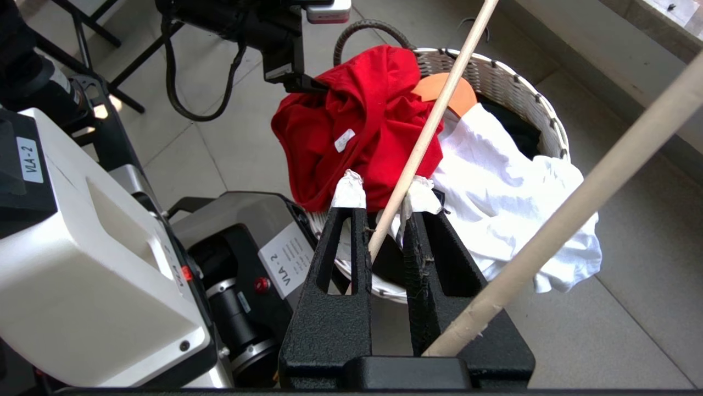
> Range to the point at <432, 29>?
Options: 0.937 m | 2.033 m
0.937 m
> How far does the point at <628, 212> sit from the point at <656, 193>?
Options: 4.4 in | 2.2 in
2.2 in
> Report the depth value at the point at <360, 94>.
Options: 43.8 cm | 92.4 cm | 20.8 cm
43.8 cm
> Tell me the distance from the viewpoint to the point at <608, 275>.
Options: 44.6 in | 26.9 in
26.9 in
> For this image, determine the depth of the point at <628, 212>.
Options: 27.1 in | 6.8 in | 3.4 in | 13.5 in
27.1 in
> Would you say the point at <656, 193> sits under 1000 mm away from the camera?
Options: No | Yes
Yes
